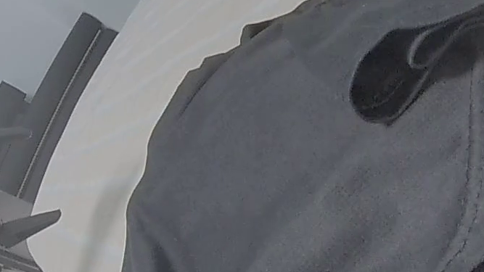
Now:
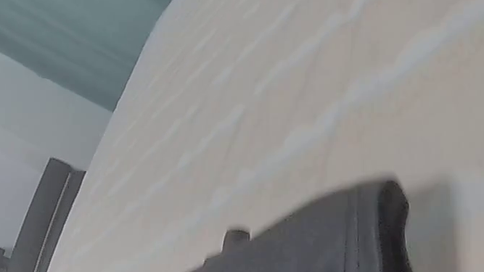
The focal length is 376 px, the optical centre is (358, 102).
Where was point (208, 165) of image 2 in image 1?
out of view
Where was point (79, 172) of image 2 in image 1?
[111, 30]
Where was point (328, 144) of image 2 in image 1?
out of view
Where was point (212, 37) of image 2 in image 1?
out of view
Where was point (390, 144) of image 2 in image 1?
out of view
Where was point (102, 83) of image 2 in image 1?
out of view
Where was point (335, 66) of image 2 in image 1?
out of view
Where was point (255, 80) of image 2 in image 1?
out of view
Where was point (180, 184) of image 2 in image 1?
out of view
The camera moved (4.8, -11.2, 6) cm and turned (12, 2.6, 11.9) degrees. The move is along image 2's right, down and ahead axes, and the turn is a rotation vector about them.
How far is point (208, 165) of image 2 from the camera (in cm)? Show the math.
Match in image 1: out of view, so can't triangulate
Estimated depth ≈ 28.5 cm
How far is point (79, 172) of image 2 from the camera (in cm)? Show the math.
Match in image 1: (111, 30)
Lens distortion: too large to triangulate
Estimated depth ≈ 204.0 cm
